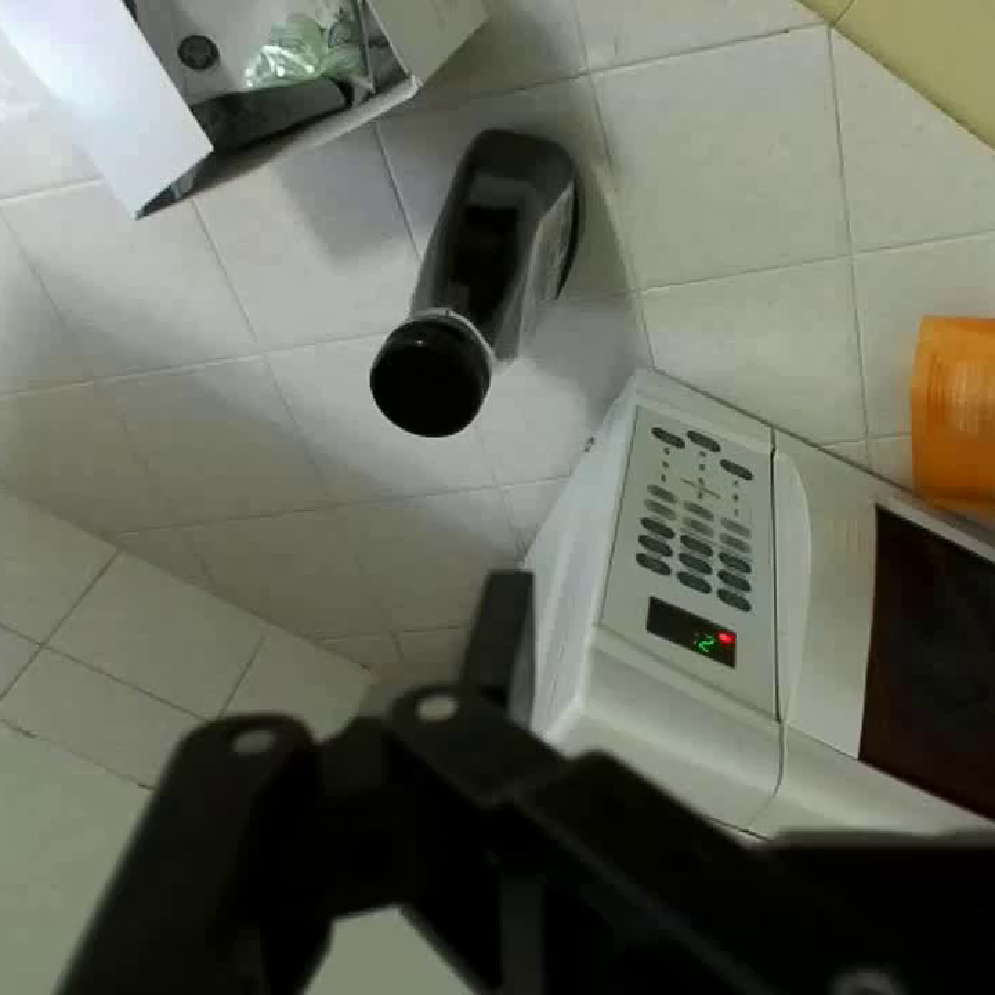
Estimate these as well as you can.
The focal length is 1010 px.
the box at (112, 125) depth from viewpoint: 369 mm
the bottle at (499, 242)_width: 50 mm
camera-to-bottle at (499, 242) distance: 410 mm
